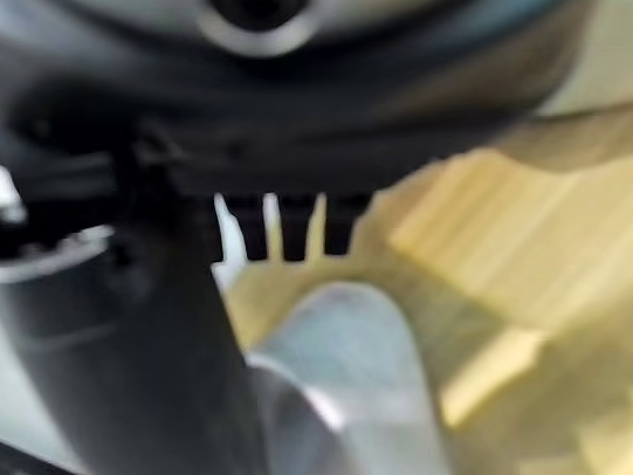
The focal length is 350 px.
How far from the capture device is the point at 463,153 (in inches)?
2.50

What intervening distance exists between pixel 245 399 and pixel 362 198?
0.062 metres

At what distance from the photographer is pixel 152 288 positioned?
54 mm

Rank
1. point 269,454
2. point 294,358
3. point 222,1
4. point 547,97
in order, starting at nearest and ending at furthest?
point 222,1
point 547,97
point 269,454
point 294,358

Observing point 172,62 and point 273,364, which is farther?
point 273,364

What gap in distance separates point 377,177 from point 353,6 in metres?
0.029

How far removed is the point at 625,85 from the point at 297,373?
0.150 m

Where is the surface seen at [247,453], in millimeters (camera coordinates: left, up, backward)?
(15, -48, -74)

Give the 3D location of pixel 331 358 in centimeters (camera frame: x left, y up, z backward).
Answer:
(-0.6, -4.8, -13.7)

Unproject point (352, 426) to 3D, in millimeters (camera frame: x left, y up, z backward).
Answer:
(-12, -63, -114)

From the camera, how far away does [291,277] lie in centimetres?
24.9

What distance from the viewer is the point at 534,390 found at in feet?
0.361

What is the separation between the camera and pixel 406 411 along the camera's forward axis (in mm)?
125

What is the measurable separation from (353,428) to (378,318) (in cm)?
5.5

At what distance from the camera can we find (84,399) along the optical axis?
0.051m

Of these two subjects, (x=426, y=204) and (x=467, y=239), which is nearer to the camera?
(x=467, y=239)

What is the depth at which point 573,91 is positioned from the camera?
0.481 ft

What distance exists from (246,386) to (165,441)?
2.0 cm

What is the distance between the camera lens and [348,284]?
184 mm

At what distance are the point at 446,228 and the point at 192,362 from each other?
173 millimetres

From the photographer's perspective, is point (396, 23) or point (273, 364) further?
point (273, 364)

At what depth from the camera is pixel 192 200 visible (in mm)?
68

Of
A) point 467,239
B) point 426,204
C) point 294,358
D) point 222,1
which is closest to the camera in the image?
point 222,1
